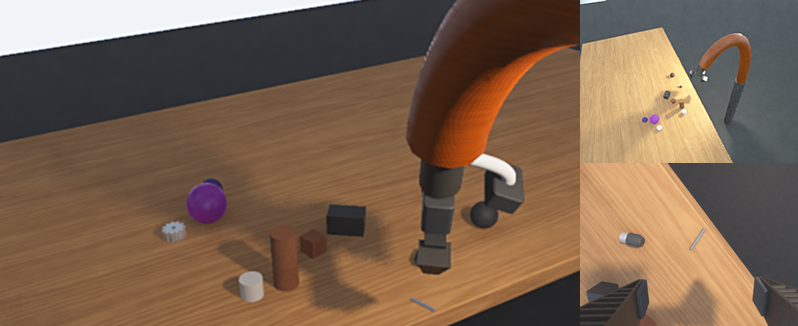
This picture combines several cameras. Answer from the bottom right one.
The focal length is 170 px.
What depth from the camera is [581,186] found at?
0.255m

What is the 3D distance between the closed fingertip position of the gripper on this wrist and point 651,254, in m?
0.162

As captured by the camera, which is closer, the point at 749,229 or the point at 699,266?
the point at 699,266

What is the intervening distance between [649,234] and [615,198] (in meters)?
0.071

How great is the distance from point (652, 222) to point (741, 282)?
5.72 inches

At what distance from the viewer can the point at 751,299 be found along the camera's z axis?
22.5cm

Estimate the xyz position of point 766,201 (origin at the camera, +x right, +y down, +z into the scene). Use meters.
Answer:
(0.364, -0.201, 0.795)

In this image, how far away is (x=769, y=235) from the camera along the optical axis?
0.839 m

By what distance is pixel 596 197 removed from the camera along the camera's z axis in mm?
253

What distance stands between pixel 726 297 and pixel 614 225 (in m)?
0.197

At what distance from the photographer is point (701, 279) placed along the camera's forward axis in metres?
0.240

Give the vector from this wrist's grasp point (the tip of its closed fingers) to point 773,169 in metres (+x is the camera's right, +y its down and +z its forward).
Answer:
(0.366, -0.361, 0.639)

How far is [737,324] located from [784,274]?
76.0 cm

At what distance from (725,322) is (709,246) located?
0.120 m

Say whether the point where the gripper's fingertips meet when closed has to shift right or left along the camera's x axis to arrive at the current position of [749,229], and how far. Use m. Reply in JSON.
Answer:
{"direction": "right", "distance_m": 0.301}

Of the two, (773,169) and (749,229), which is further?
(749,229)

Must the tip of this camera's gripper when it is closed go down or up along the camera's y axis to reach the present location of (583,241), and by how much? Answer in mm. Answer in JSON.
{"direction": "up", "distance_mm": 33}

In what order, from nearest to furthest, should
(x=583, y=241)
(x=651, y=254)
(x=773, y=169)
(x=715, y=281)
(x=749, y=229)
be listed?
(x=715, y=281) → (x=651, y=254) → (x=583, y=241) → (x=773, y=169) → (x=749, y=229)

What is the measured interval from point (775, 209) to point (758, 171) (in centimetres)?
19.0

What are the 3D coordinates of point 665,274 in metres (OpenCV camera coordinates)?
(-0.036, 0.045, 0.258)

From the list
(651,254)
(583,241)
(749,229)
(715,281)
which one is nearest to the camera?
(715,281)

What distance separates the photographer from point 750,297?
8.83 inches

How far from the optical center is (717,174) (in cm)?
82.4

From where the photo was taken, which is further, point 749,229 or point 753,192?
point 749,229

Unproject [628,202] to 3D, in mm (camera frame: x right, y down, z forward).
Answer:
(-85, -59, 238)

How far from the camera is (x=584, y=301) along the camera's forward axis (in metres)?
0.349

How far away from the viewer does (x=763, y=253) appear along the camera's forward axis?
2.874 feet
